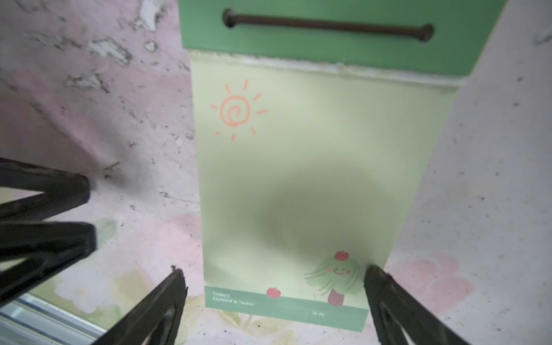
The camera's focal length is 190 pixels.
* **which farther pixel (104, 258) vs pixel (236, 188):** pixel (104, 258)
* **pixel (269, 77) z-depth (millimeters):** 66
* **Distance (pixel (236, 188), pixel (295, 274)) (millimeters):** 52
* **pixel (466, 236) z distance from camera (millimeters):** 99
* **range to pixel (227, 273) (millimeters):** 102
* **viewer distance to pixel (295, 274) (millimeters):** 98
